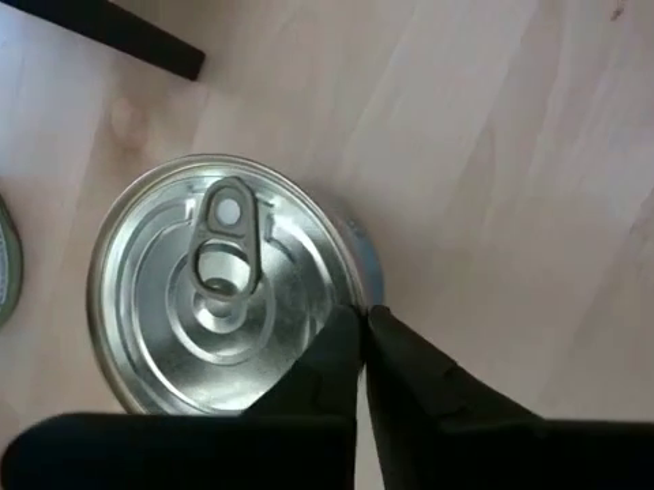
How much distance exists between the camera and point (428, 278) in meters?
0.127

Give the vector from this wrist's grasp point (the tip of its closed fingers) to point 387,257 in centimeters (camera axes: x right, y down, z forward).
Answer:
(1.3, -1.6, 2.0)

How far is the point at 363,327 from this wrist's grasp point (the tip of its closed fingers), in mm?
19

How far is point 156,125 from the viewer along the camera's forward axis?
5.86 inches

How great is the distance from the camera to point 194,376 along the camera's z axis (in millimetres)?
111

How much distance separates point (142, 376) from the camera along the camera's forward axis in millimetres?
112

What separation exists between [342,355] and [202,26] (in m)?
0.119

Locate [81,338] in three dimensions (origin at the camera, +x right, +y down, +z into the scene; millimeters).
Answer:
(-98, 37, 169)

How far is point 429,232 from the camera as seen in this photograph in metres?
0.125

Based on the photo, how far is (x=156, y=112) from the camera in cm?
14.8

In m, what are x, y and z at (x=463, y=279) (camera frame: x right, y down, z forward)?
(0.038, 0.010, 0.124)

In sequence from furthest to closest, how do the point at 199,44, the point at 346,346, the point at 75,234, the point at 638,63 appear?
the point at 75,234 → the point at 199,44 → the point at 638,63 → the point at 346,346

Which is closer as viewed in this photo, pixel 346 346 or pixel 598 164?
pixel 346 346

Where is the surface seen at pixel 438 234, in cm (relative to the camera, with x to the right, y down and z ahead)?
(3.1, -0.3, 12.5)

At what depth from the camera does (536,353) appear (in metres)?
0.120

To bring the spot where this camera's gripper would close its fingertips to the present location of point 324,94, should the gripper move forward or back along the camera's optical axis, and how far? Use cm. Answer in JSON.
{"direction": "forward", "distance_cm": 2.1}

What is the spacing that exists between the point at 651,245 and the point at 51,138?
196mm

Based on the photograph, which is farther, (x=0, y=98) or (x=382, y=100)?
(x=0, y=98)

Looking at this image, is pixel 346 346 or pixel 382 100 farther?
pixel 382 100

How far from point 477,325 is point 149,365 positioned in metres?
0.089

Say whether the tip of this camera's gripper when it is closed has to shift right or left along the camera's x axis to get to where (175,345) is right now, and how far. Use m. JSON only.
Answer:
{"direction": "left", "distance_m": 0.044}

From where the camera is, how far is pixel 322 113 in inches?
5.16

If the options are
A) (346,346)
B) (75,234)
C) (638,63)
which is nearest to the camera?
(346,346)

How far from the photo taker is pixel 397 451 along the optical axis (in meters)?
0.069

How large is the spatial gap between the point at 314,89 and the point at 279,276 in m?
0.060

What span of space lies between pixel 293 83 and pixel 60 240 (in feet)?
0.364

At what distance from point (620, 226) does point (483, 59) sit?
0.179 ft
